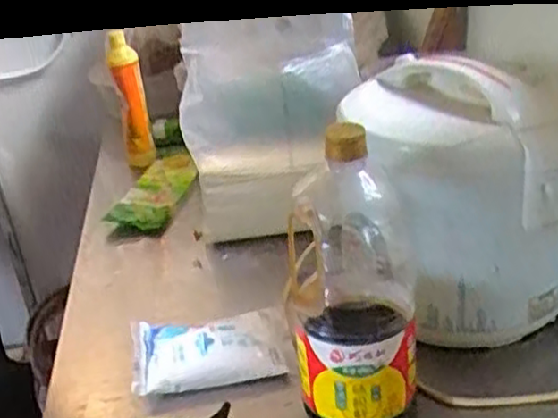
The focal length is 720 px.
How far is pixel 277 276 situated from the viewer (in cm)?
92.5

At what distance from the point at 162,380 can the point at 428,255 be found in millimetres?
301

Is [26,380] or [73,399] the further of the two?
[26,380]

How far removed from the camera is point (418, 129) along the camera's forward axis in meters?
0.789

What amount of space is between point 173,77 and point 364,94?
680mm

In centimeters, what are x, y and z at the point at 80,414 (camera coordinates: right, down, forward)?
(-20.4, 21.1, 73.2)

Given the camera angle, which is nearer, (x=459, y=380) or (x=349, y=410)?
(x=349, y=410)

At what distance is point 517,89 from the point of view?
27.71 inches

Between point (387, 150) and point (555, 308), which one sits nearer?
point (387, 150)

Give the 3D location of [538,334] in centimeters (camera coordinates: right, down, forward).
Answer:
(28.0, 13.6, 77.6)

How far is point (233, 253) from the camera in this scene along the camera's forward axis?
98.0 cm

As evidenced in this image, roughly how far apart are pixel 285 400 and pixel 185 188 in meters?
0.529

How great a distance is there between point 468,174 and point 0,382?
776 millimetres

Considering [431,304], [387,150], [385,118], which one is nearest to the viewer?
[387,150]

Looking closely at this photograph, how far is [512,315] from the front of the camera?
0.726 meters

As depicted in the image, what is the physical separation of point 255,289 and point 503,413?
0.356 metres

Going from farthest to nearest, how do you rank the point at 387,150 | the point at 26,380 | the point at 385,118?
the point at 26,380 → the point at 385,118 → the point at 387,150

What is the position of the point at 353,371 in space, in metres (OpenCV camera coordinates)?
(0.064, 0.140, 0.618)

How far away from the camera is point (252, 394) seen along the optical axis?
2.380 ft

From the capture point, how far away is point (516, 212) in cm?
66.1

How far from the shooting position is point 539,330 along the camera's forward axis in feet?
2.550

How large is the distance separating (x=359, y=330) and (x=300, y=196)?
0.409 ft

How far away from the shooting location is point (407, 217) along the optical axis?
641mm
